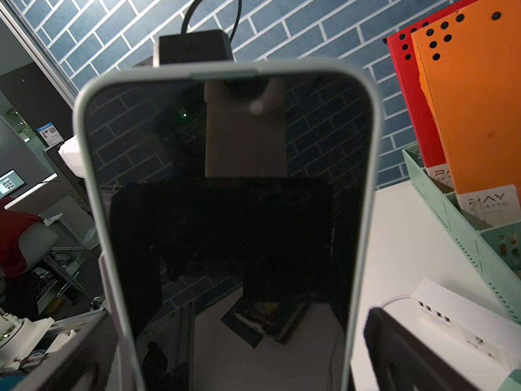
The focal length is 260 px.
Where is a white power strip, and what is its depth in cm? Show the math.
Location: (496, 337)
Endpoints: (494, 363), (514, 323)
Apparent size = sqrt((514 - 494)^2 + (363 - 323)^2) = 45 px
Real size ≈ 4.8 cm
Distance from the camera = focal length * real size / apparent size = 260 * 4.8 / 45 = 27.7 cm
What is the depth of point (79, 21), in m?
0.600
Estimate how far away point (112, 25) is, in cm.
59.0
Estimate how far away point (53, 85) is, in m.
0.711
